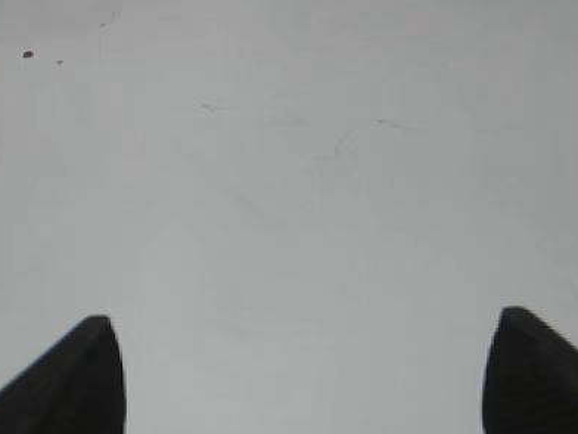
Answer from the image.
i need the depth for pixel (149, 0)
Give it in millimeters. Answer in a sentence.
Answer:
In this image, the depth of pixel (149, 0) is roughly 535mm.
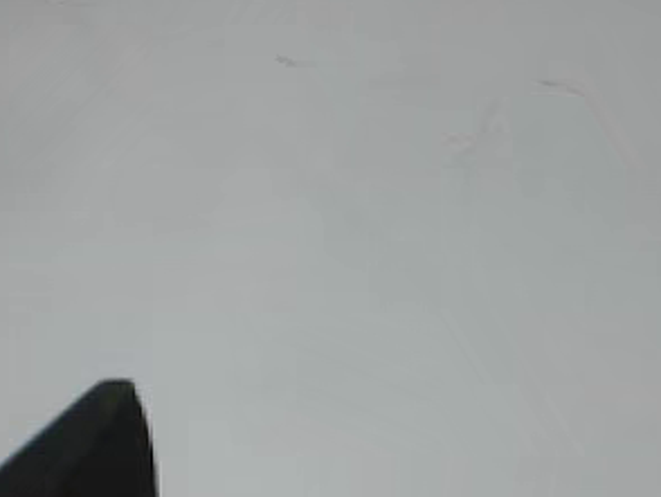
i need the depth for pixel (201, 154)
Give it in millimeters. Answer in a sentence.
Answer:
In this image, the depth of pixel (201, 154) is roughly 441mm.
